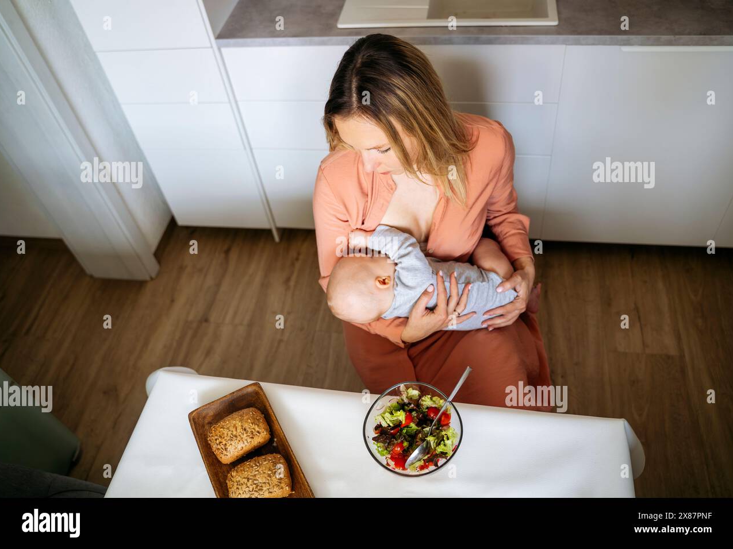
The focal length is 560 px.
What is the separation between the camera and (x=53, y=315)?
2.38 metres

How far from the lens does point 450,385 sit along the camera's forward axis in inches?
55.6

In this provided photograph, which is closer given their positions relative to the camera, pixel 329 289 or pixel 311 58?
pixel 329 289

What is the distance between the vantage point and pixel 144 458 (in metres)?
1.09

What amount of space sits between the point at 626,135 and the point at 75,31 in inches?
77.1

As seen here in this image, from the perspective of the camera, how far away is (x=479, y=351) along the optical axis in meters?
1.44

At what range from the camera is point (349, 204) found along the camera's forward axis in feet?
4.83

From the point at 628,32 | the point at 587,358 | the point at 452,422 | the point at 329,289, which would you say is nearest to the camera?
the point at 452,422

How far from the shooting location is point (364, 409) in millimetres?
1118

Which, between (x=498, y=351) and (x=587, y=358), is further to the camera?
(x=587, y=358)

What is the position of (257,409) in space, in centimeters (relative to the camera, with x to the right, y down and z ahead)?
(-22, 27, 113)

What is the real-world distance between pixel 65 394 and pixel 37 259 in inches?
32.2

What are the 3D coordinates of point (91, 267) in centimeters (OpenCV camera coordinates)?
(-122, -3, 246)

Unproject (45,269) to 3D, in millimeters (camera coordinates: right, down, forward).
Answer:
(-1475, -25, 2558)

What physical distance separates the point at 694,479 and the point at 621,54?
1.32 metres

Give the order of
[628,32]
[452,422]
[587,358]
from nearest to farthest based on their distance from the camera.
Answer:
1. [452,422]
2. [628,32]
3. [587,358]

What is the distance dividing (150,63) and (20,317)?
126 cm

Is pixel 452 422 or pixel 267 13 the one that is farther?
pixel 267 13

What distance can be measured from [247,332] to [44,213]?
0.96m

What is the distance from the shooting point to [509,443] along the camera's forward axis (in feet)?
3.44

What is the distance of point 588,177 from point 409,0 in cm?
90

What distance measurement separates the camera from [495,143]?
143cm

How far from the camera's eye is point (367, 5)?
1863 millimetres
